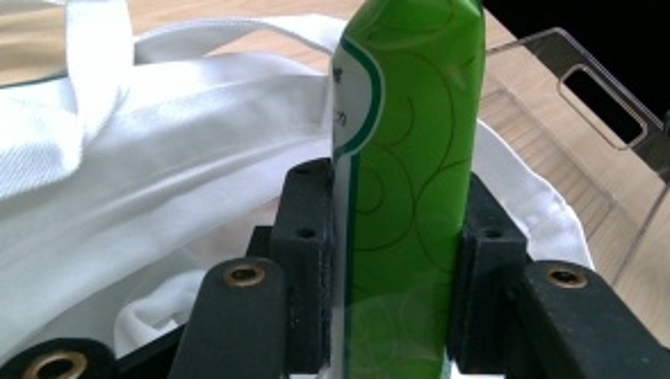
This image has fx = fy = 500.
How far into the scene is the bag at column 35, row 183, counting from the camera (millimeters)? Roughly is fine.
about 122 mm

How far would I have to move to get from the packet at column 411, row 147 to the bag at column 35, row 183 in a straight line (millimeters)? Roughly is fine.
about 95 mm

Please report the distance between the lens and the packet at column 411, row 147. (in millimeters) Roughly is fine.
about 80 mm

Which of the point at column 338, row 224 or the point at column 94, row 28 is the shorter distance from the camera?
the point at column 338, row 224

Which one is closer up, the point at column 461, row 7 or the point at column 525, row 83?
the point at column 461, row 7

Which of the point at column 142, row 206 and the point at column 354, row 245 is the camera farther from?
the point at column 142, row 206

